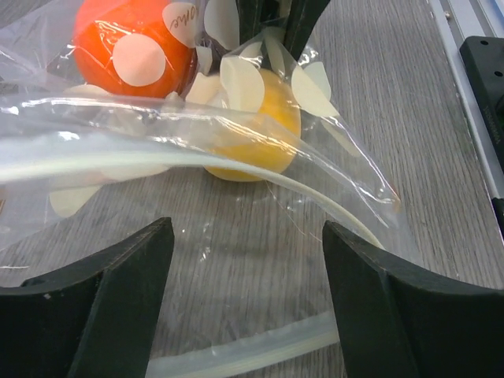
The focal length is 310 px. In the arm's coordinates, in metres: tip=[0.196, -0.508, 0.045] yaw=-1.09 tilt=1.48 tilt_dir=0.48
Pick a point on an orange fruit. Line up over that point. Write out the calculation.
Orange fruit: pixel (272, 153)
Going straight down, the gripper lands at: (248, 246)
Offset right in the image ~ 0.012 m
Offset up in the image ~ 0.024 m
Image right, in the arm's axes = (cos(yaw), sin(yaw)) = (cos(-1.09), sin(-1.09)) = (0.462, -0.887)
Image up, in the arm's axes = (-sin(yaw), cos(yaw)) = (0.887, 0.462)
Move = offset right * image right + offset up * image up = 0.012 * (0.462, -0.887) + 0.024 * (0.887, 0.462) = (0.027, 0.000) m
Target = tip + move = (0.196, -0.508) + (0.027, 0.000) = (0.223, -0.508) m
Distance to move = sqrt(0.027**2 + 0.000**2) = 0.027 m
Lined up before moving (within 0.02 m)? 0.027 >= 0.02, so no
